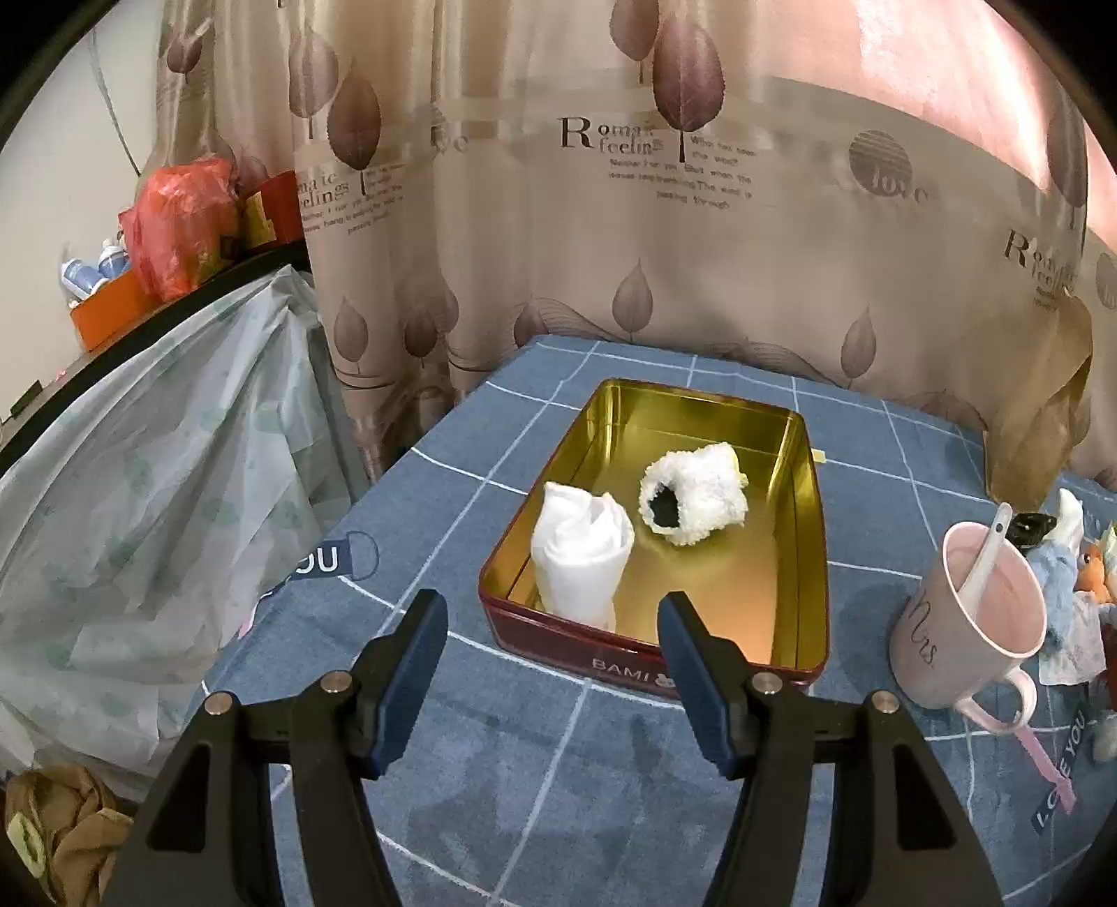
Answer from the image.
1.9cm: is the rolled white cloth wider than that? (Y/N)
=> Y.
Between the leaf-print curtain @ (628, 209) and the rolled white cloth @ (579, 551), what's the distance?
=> 41cm.
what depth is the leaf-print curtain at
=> 40cm.
